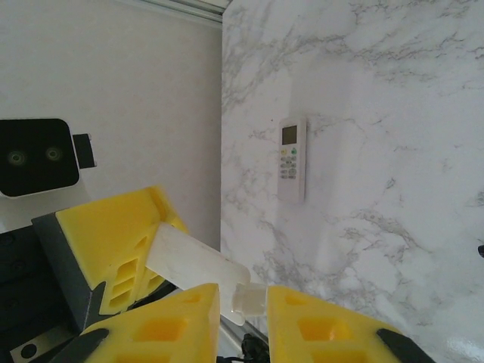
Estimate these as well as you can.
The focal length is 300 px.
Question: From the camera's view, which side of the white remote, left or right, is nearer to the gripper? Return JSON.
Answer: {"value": "left"}

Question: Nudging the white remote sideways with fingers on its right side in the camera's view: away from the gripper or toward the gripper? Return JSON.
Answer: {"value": "toward the gripper"}

